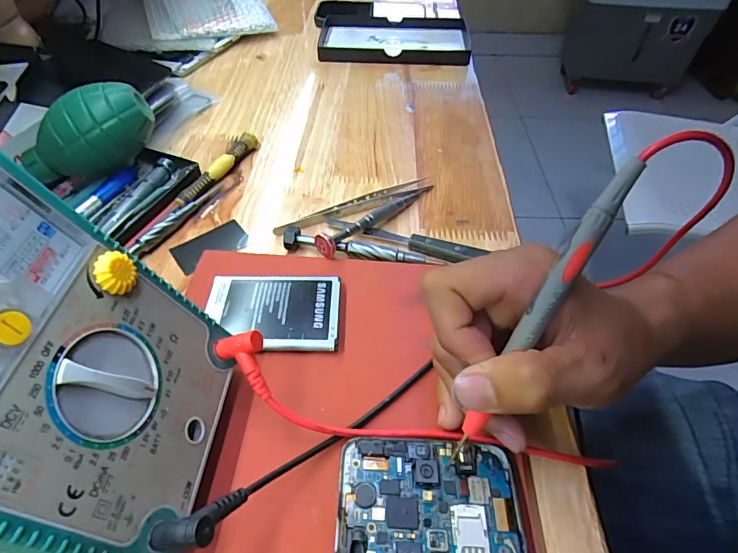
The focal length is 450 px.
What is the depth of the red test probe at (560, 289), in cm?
18.6
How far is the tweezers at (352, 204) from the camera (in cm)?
34.5
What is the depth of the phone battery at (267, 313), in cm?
27.0
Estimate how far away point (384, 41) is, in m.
0.54
